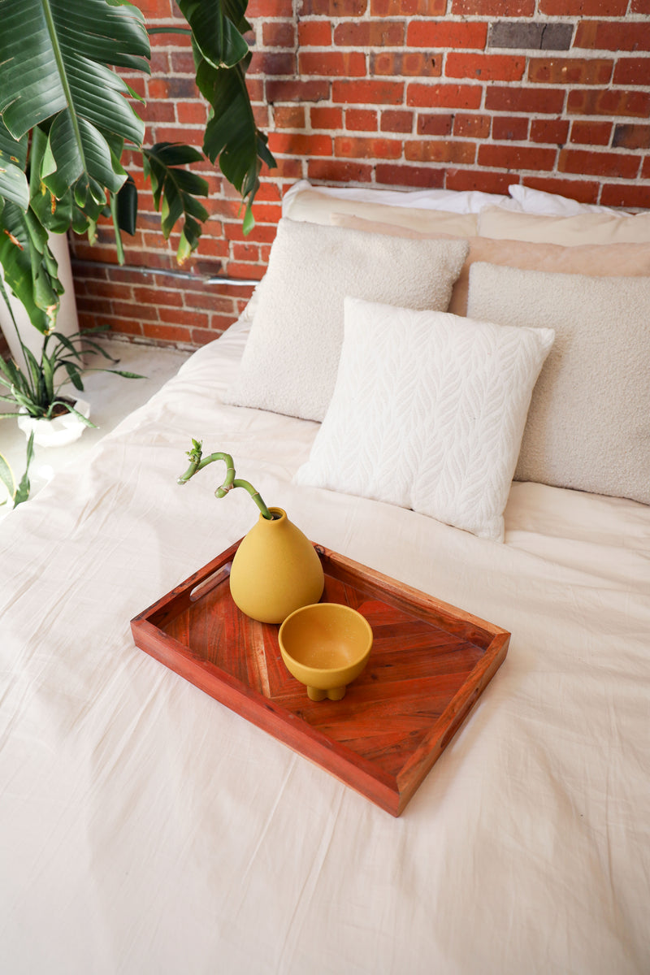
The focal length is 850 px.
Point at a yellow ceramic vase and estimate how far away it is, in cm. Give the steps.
Location: (275, 570)
Opposite edges: (267, 622), (283, 512)
Span in pixels = √((283 - 267)² + (622 - 512)²) = 111 px
Physical span ≈ 14.8 cm
Depth = focal length × physical span / span in pixels = 850 × 14.8 / 111 = 113.3 cm
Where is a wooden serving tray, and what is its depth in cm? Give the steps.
Location: (370, 708)
Opposite edges: (131, 624), (473, 703)
Span in pixels = √((473 - 131)² + (703 - 624)²) = 351 px
Physical span ≈ 45.9 cm
Depth = focal length × physical span / span in pixels = 850 × 45.9 / 351 = 111.2 cm
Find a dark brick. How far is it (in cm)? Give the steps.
Location: (530, 36)
Opposite edges: (489, 34), (571, 37)
Span in pixels = √((571 - 489)² + (37 - 34)²) = 82 px
Physical span ≈ 17.8 cm
Depth = focal length × physical span / span in pixels = 850 × 17.8 / 82 = 184.5 cm
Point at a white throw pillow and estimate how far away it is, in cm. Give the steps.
Location: (428, 413)
Opposite edges: (331, 488), (548, 328)
Span in pixels = √((548 - 331)² + (488 - 328)²) = 270 px
Physical span ≈ 45.2 cm
Depth = focal length × physical span / span in pixels = 850 × 45.2 / 270 = 142.3 cm
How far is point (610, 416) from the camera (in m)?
1.43
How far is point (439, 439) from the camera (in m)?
1.40
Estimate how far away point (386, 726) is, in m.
1.04
